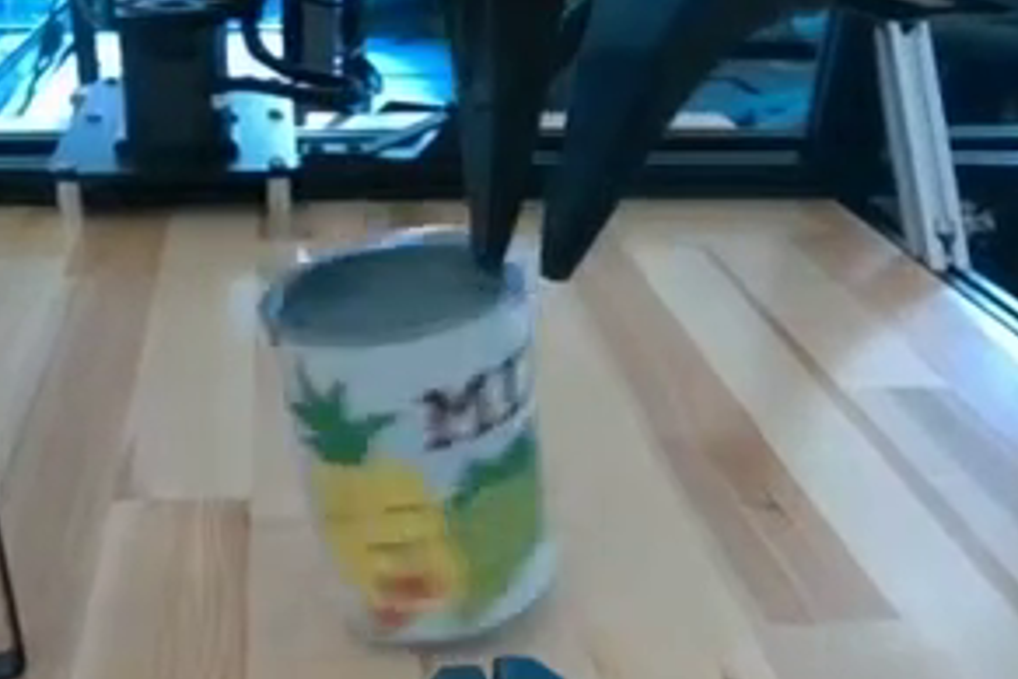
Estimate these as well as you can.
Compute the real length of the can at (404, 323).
0.099 metres
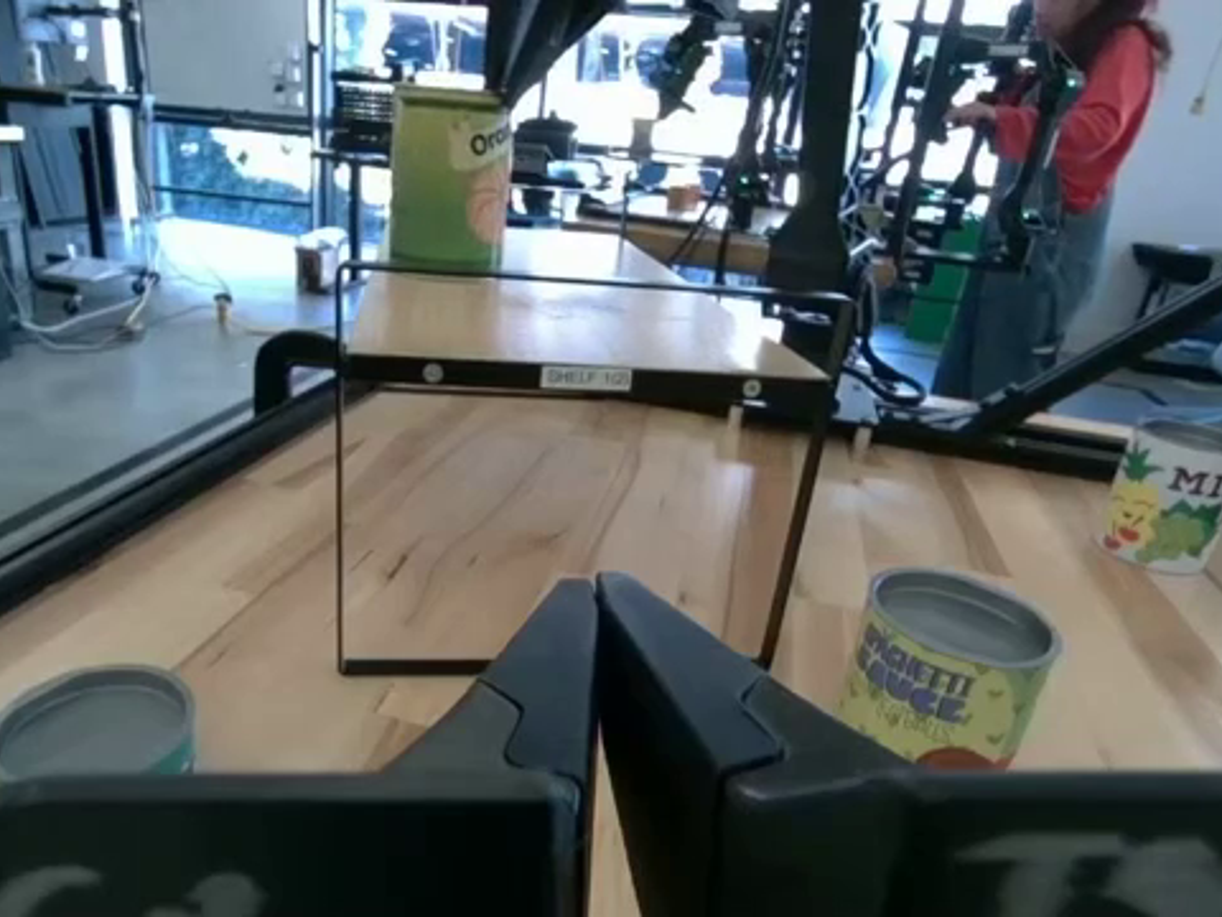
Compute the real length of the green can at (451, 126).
0.089 metres
